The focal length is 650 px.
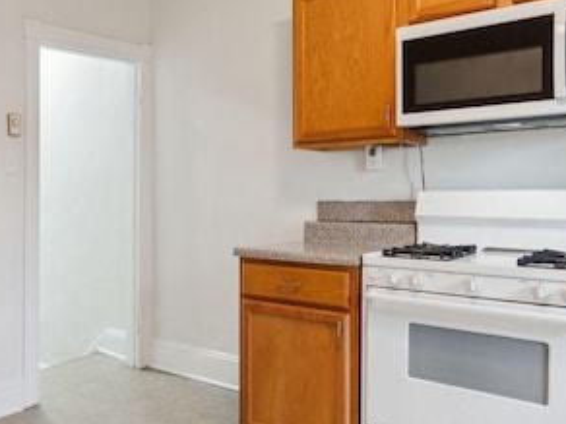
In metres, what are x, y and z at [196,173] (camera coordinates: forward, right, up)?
(3.78, -0.52, 0.23)

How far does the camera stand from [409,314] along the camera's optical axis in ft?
7.62

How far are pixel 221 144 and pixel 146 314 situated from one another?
1.18 meters

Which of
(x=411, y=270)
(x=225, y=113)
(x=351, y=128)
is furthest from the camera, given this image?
(x=225, y=113)

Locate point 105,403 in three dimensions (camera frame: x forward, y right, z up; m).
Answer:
(3.33, -0.95, -1.02)

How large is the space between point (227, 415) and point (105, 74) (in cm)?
233

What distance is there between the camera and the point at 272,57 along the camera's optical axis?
3.47 metres

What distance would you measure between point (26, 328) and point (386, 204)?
1.93 meters

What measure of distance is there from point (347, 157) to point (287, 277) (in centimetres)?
87

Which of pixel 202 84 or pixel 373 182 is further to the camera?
pixel 202 84

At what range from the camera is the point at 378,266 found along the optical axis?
239 cm

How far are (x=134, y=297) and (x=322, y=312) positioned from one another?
1795mm

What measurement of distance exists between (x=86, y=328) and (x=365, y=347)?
255cm

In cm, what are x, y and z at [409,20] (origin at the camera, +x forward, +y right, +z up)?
(268, 49, 76)

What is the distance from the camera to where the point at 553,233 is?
2590mm

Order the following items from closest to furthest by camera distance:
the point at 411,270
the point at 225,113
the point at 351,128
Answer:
the point at 411,270 < the point at 351,128 < the point at 225,113

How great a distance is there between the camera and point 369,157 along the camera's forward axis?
3.13m

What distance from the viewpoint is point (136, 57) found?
3882mm

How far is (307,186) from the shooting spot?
132 inches

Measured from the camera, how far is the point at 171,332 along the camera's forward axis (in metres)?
3.89

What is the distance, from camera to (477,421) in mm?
2199

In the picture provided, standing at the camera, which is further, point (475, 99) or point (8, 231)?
point (8, 231)

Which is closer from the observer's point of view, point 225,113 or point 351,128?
point 351,128
